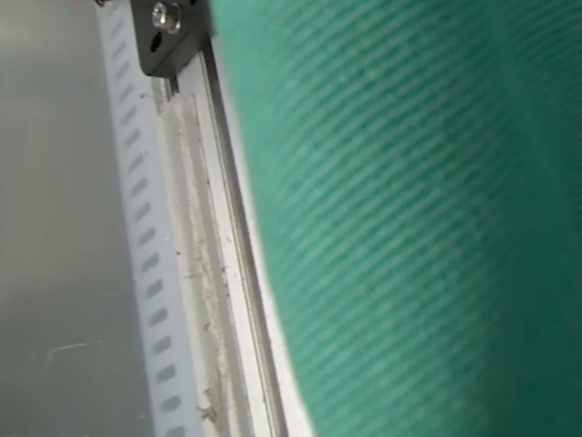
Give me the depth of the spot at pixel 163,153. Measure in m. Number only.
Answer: 0.269
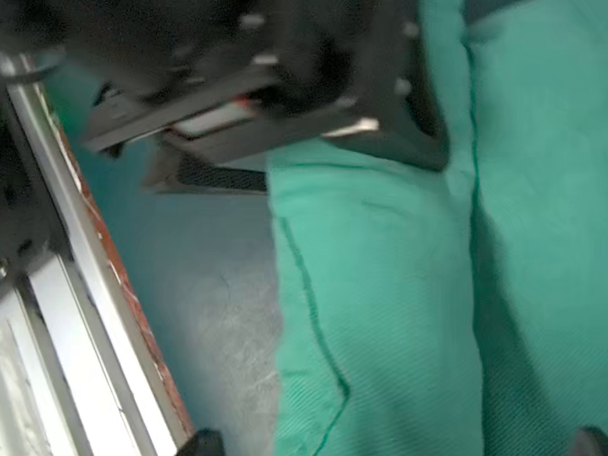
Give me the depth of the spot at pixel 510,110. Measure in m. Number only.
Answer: 0.184
